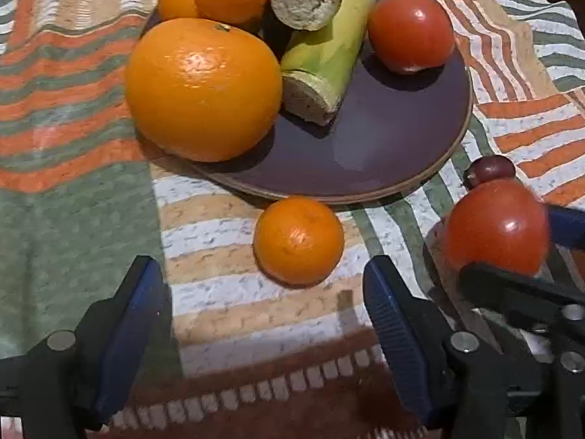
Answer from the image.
Give me the width of the small orange at [297, 239], please.
34 mm

the tomato at [408, 27] vs the small orange at [297, 239], which is further away
the tomato

